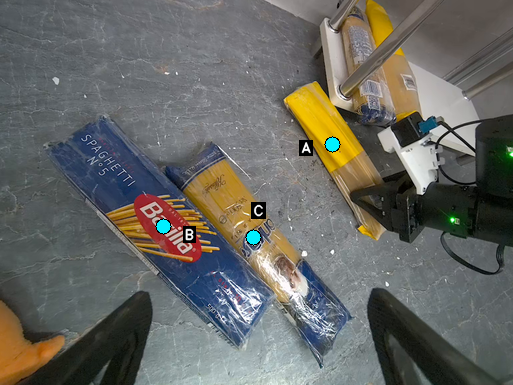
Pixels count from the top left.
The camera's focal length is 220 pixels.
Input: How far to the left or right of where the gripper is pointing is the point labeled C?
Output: Left 7 millimeters.
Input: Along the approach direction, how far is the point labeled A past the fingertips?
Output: 299 millimeters.
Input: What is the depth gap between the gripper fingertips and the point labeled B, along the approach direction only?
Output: 117 millimeters.
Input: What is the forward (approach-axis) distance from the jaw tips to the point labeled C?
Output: 148 millimeters.
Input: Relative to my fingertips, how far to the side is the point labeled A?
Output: Right 125 millimeters.
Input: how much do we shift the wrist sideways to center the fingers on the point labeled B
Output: Left 94 millimeters.
